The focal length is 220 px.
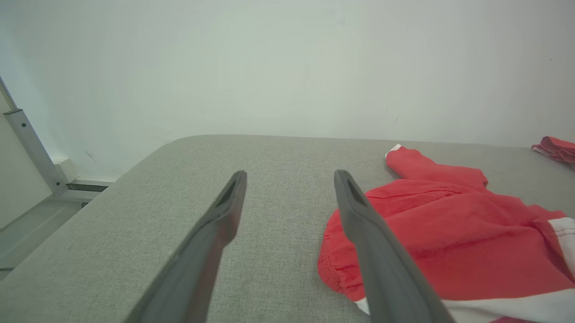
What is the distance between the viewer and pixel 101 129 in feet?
2.365

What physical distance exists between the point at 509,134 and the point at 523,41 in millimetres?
270

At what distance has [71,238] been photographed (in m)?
0.261

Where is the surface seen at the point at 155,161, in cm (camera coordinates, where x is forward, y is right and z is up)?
(42.1, -25.8, 1.7)

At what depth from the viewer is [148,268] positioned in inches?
8.76

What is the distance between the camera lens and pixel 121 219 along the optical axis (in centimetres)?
28.5

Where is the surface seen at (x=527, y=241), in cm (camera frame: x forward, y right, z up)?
(20.0, 23.5, -7.0)

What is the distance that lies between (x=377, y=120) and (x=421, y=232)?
52.5 cm

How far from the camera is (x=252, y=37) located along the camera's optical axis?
0.571 meters

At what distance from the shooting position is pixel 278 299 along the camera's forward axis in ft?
0.660

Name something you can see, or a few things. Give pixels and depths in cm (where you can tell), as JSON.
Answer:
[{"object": "garment", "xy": [449, 242], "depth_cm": 19.9}, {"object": "grey metal post", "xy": [32, 148]}]

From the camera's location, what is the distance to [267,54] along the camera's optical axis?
0.590m

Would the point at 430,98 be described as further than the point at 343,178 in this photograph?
Yes

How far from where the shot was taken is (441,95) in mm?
614

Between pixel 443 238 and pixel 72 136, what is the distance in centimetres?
107.0

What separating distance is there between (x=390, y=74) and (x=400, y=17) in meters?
0.134

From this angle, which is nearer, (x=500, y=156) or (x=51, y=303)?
(x=51, y=303)

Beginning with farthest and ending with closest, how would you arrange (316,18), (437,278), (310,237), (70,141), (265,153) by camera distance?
(70,141), (316,18), (265,153), (310,237), (437,278)
